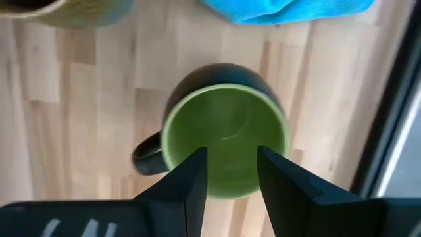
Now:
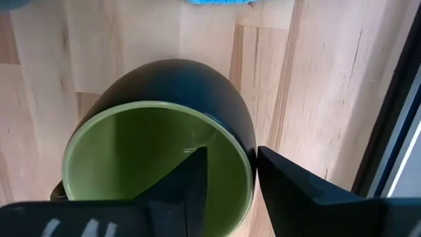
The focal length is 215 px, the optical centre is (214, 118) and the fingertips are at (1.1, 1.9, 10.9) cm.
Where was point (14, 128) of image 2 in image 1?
[82, 116]
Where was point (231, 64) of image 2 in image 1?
[260, 69]
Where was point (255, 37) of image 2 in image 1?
[279, 49]
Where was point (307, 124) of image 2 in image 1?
[318, 119]
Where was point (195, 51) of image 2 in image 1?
[233, 57]
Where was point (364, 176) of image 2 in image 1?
[362, 167]
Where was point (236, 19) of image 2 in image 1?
[265, 36]
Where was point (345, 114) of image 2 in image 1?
[347, 113]
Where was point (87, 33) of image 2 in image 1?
[151, 43]
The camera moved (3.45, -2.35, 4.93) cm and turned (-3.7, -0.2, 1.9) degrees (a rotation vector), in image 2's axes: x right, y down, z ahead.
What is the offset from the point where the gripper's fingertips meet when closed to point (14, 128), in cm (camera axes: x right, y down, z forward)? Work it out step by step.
Match in image 1: (82, 116)
Lens distortion: small
Without the rotation = (82, 116) rotated by (3.7, 0.2, -1.9) degrees = (83, 106)
Shift in x = 83 - 14 = 69 px
Pixels from centre = 83 - 214 = -131 px
Depth = (focal length × move right - pixels from centre × move ahead) / shift = (215 × 3.45 - (-131) × 4.93) / 69 = (741.75 - (-645.83)) / 69 = 1387.58 / 69 = 20.1 cm
Right of the camera ≈ -19.0 cm
Down from the camera ≈ 0.9 cm
From the fingertips = (right, down, depth) - fingertips = (-19.0, 0.9, 20.1) - (1.1, 1.9, 10.9) = (-20.1, -1.0, 9.2) cm
Would closing now pinch that exact spot? no
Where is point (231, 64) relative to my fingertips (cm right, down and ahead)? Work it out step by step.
Match in image 1: (260, 69)
Lens distortion: small
Without the rotation = (260, 69) rotated by (3.7, 0.2, -1.9) degrees = (260, 53)
Shift in x = 260 - 231 = 29 px
Pixels from centre = 260 - 214 = 46 px
Depth = (focal length × move right - pixels from centre × move ahead) / shift = (215 × 3.45 - 46 × 4.93) / 29 = (741.75 - 226.78) / 29 = 514.97 / 29 = 17.8 cm
Right of the camera = (x - centre x) × depth / focal length = (231 - 214) × 17.8 / 215 = 1.4 cm
Down from the camera = (y - centre y) × depth / focal length = (64 - 118) × 17.8 / 215 = -4.5 cm
From the fingertips = (right, down, depth) - fingertips = (1.4, -4.5, 17.8) - (1.1, 1.9, 10.9) = (0.3, -6.4, 6.9) cm
Would closing now pinch that exact spot? no
